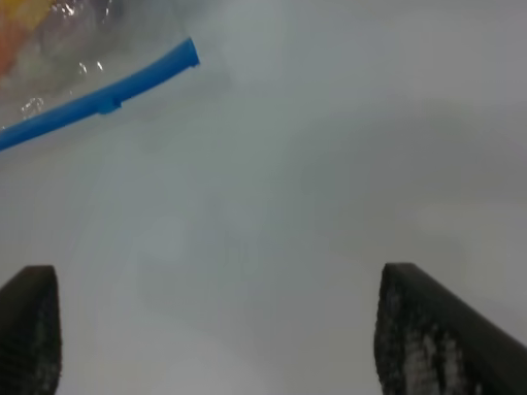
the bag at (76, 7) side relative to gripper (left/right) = left
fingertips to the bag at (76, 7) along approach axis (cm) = 28.1
